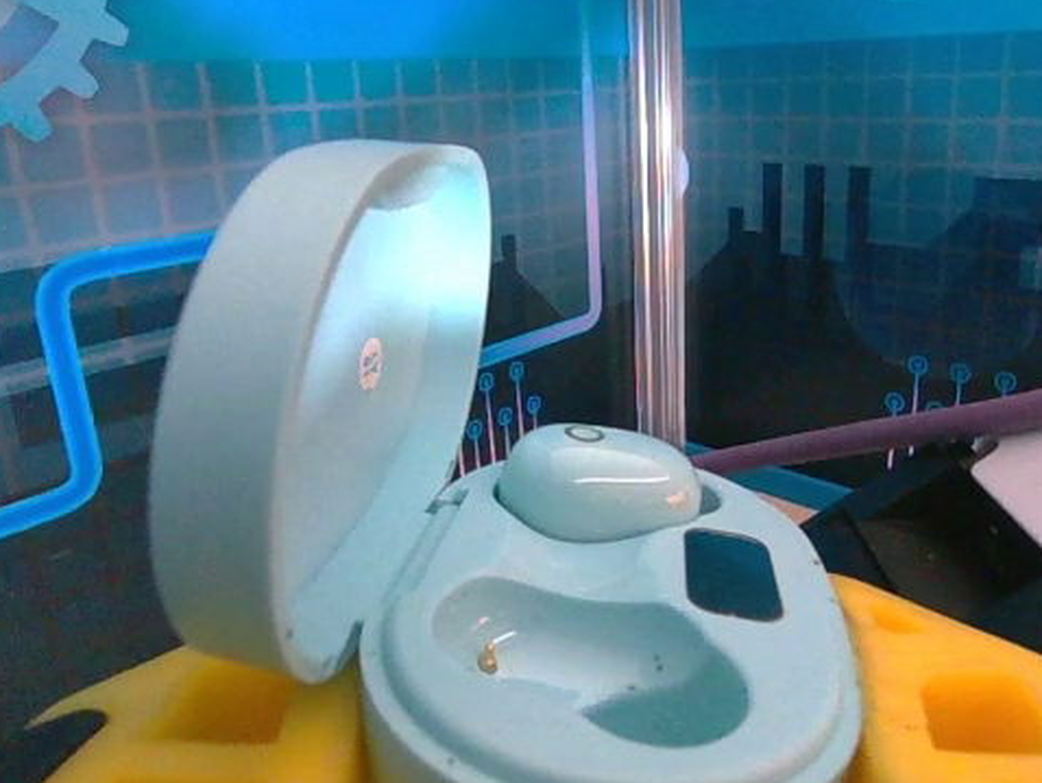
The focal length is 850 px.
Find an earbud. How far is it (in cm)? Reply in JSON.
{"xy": [578, 483], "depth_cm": 8.1}
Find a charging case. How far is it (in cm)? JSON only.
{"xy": [650, 685], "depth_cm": 6.4}
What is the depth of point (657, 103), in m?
0.83
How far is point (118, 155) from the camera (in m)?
0.50
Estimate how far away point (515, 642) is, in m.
0.07
